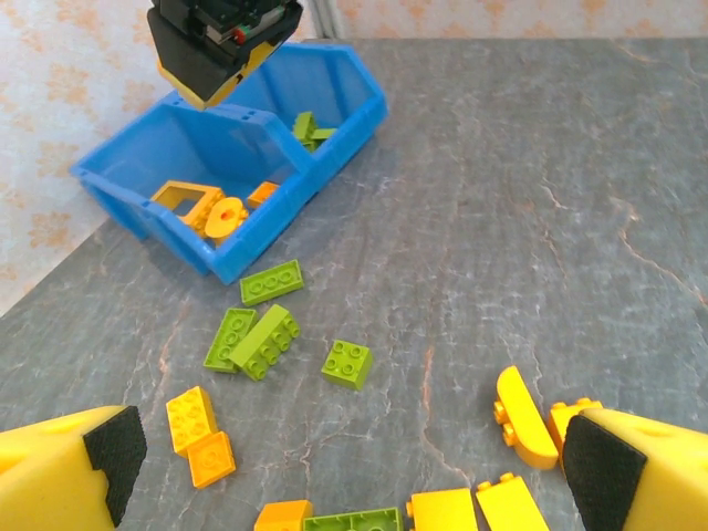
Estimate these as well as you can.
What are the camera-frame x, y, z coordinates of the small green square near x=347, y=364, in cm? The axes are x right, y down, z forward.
(-0.1, 7.9, 35.2)
